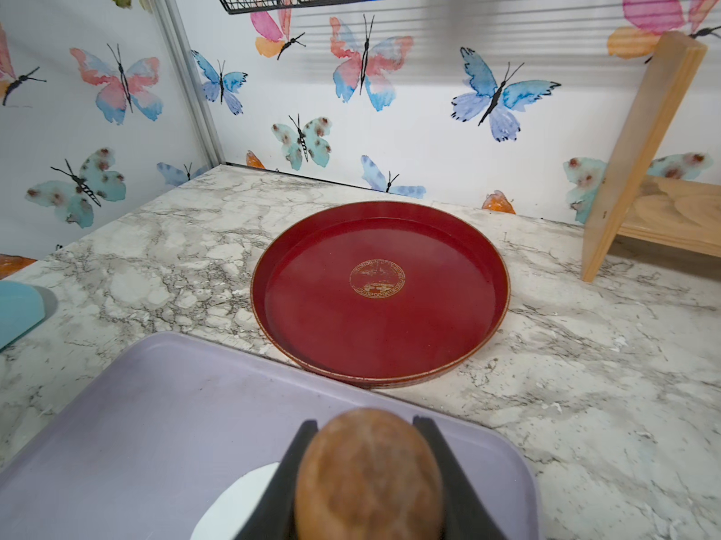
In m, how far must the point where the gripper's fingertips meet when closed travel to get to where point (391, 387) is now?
0.190

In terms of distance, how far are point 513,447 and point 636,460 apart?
0.092 meters

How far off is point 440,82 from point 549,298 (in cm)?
33.7

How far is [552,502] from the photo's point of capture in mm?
212

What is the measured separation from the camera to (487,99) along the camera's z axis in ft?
1.478

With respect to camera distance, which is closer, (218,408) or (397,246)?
(218,408)

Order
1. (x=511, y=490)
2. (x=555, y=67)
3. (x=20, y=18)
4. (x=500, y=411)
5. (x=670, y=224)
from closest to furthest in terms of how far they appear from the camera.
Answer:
1. (x=511, y=490)
2. (x=500, y=411)
3. (x=670, y=224)
4. (x=555, y=67)
5. (x=20, y=18)

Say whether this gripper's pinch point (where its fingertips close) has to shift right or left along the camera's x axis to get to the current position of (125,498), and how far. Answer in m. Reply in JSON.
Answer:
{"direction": "left", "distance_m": 0.173}

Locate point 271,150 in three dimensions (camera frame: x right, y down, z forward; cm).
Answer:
(-20.2, -25.2, 68.0)

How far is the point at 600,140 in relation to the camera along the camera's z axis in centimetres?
41.5

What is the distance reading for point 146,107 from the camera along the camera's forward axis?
60.9 cm

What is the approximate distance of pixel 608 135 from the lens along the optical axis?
407 millimetres

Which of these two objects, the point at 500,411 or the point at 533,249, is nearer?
the point at 500,411

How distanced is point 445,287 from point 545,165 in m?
0.260

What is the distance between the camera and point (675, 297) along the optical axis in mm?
342

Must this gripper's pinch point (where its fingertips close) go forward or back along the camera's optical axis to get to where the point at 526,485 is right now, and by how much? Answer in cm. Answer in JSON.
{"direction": "forward", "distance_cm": 12.1}

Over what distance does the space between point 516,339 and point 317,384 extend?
205 mm

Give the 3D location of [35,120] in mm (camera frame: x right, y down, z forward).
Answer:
(-517, -221, 477)

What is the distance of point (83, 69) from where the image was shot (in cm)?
51.3

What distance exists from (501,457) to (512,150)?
409 mm

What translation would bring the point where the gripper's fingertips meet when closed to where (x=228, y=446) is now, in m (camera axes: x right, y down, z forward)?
(-0.107, 0.083, 0.150)

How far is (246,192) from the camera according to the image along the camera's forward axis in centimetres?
59.6

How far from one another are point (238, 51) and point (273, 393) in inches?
24.22

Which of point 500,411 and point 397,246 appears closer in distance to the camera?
point 500,411

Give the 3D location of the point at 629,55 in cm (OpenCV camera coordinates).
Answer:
(32.4, -24.2, 36.3)

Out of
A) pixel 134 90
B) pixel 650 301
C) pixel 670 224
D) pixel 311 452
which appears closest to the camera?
pixel 311 452

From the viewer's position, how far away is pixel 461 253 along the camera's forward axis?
0.412 metres
